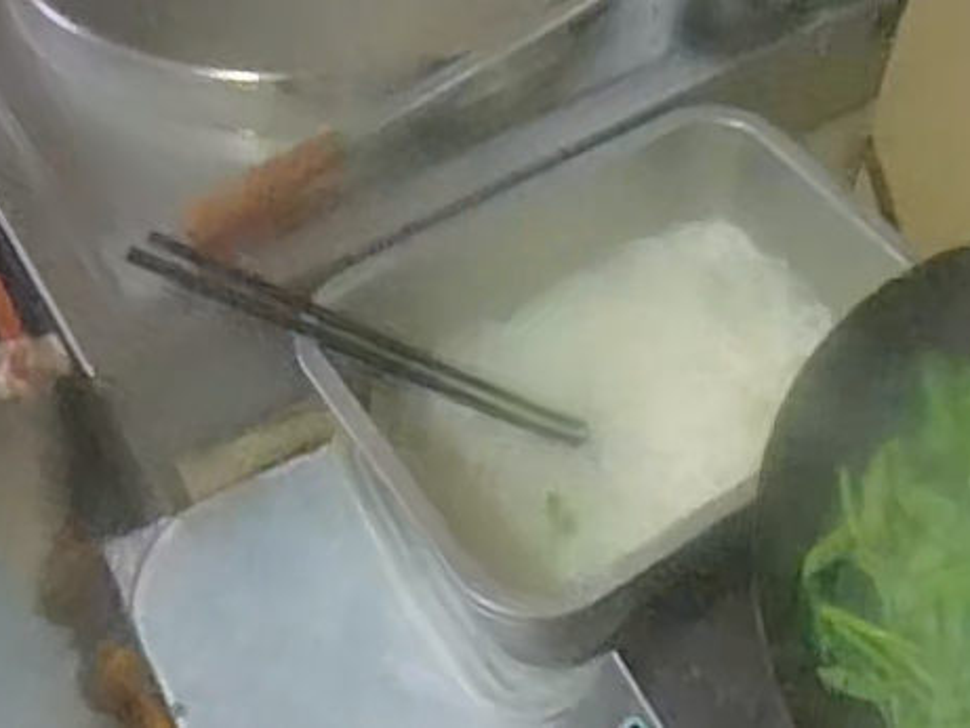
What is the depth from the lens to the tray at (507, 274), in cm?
80.6
